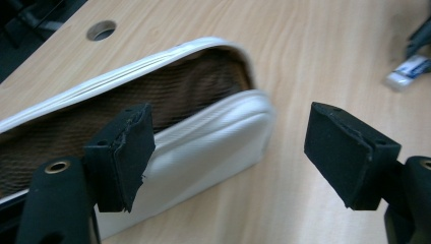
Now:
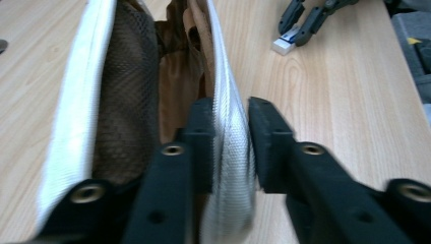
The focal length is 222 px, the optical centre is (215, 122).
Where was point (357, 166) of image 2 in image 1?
out of view
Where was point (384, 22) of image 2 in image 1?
out of view
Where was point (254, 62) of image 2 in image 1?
[350, 61]
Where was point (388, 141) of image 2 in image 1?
out of view
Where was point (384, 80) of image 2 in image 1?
out of view
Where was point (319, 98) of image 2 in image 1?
[424, 105]
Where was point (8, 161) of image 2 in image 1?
hidden
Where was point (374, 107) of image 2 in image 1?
out of view
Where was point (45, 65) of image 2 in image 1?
[149, 46]
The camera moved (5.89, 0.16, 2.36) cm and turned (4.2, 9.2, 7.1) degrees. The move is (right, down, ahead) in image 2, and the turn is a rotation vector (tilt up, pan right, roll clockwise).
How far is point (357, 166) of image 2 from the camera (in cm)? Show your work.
Same point in image 1: out of view, so can't triangulate
Depth ≈ 17.6 cm
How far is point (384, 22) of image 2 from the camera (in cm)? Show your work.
Same point in image 1: out of view, so can't triangulate
Depth ≈ 27.4 cm
